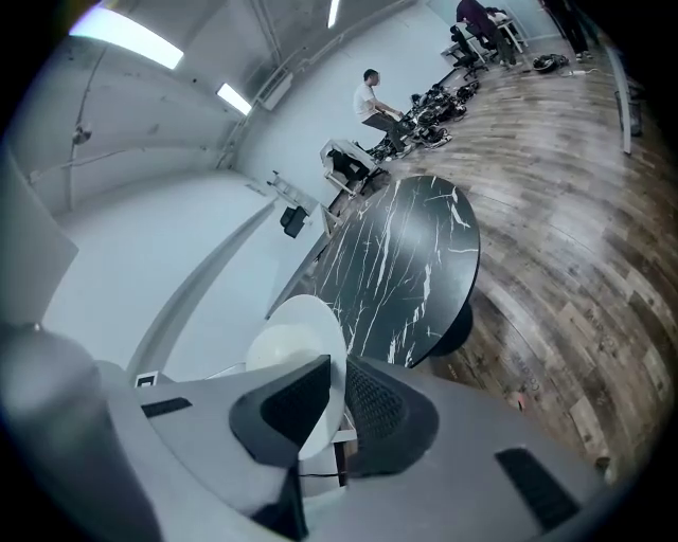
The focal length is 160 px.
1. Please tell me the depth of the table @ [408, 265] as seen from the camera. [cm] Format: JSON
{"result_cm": 36.7}
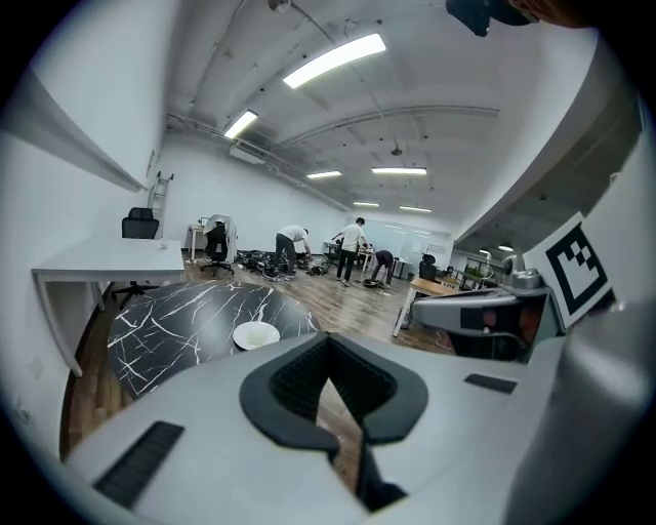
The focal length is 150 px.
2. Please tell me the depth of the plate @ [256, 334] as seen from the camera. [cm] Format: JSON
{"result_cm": 46.9}
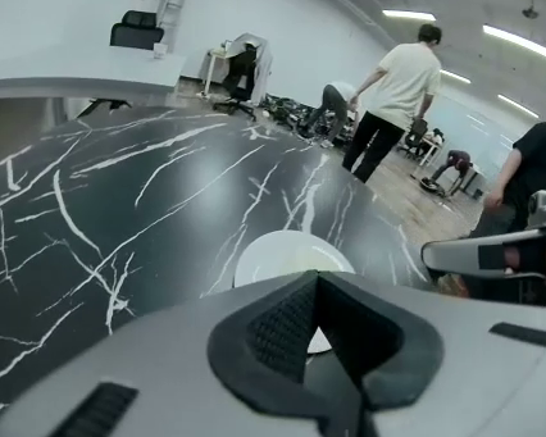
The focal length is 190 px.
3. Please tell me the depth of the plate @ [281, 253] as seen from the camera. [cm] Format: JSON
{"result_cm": 25.3}
